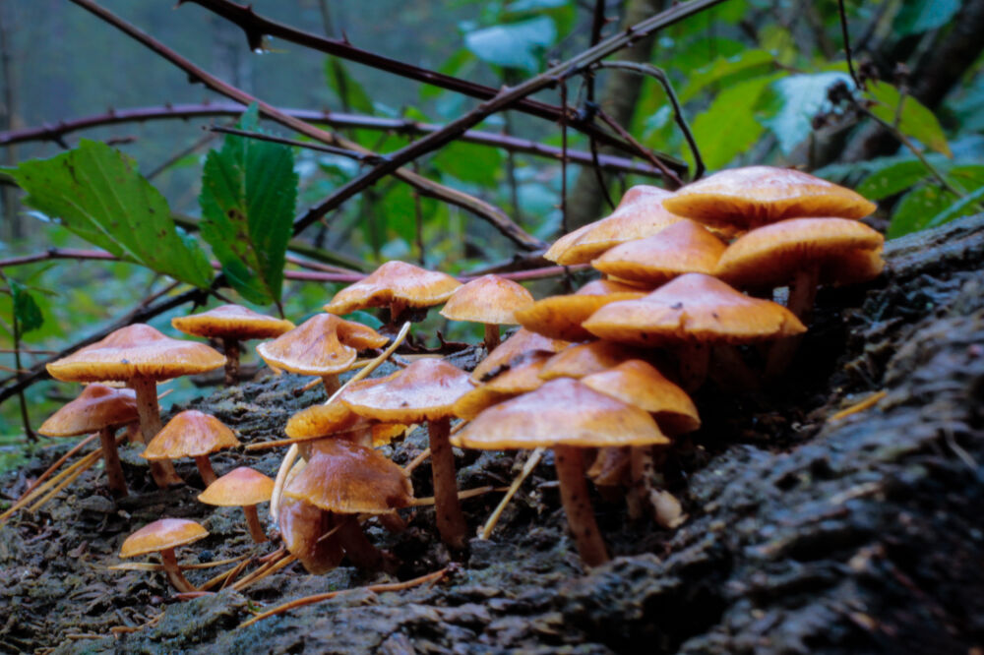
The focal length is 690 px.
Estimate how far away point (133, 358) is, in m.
0.166
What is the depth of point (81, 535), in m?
0.181
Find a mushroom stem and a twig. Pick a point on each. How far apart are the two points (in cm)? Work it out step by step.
Mushroom stem: at (446, 485), depth ≈ 13.7 cm
Twig: at (334, 594), depth ≈ 12.8 cm
Gap in the image plane ≈ 2.7 cm
Depth gap = 13.7 − 12.8 = 0.9 cm
Total distance = √(gap in the image plane² + depth gap²) = √(2.7² + 0.9²) = 2.8 cm
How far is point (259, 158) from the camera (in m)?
0.199
